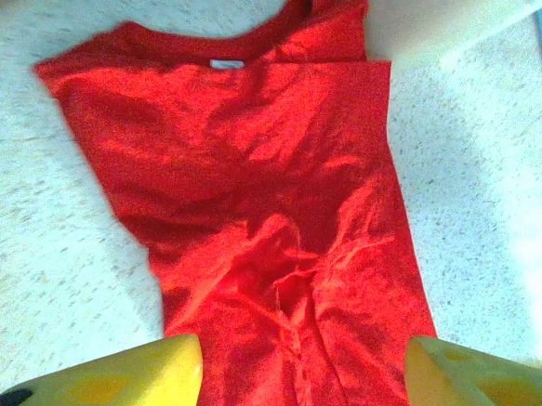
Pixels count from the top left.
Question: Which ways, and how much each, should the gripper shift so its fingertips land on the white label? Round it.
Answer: 0.07m left, 0.05m up, 0.24m forward.

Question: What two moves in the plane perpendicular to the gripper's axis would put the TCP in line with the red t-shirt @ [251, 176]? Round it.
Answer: 0.04m left, 0.03m down.

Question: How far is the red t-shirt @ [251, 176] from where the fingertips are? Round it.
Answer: About 0.22m.

